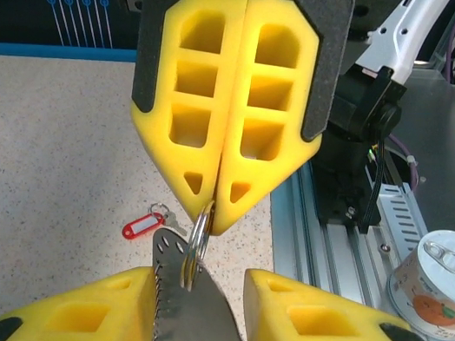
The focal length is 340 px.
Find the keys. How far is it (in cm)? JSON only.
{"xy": [141, 227], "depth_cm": 38.7}
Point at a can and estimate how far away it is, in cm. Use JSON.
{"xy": [438, 288], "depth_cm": 26.8}
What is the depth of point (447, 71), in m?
0.61
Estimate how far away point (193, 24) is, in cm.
8.5
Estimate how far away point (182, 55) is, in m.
0.08
